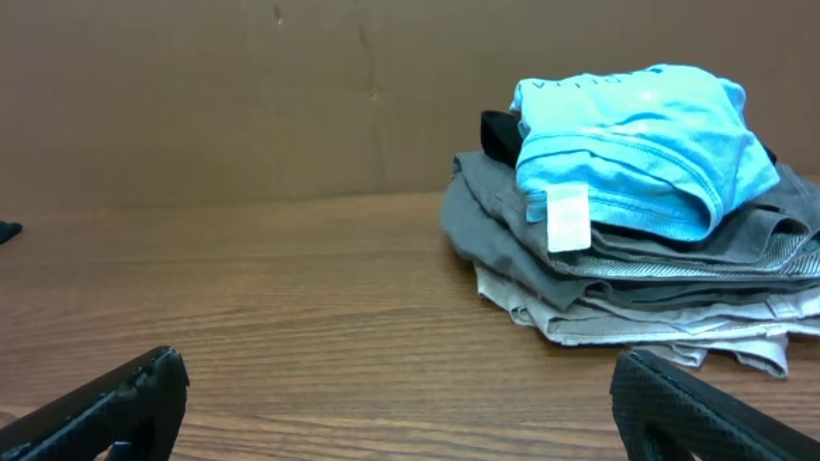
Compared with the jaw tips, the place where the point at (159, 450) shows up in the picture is lower.
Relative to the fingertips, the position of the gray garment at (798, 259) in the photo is higher.
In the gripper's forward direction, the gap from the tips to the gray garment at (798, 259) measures 193 mm.
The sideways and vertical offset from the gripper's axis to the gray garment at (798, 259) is 269 mm to the right and 88 mm down.
